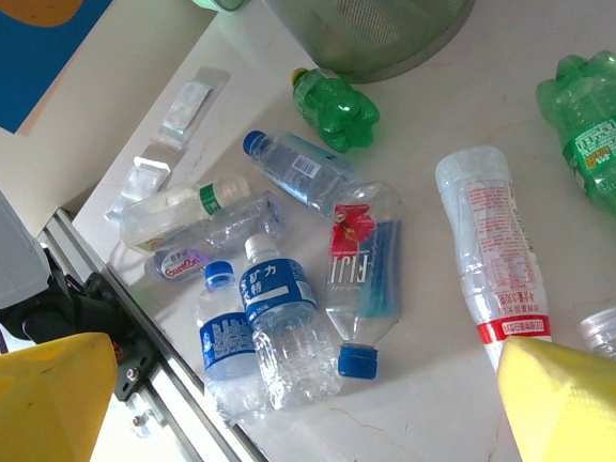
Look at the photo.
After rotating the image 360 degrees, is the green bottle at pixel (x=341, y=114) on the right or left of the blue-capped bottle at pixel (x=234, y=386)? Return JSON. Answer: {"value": "right"}
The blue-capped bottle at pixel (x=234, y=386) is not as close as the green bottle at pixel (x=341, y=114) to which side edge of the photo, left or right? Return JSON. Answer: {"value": "right"}
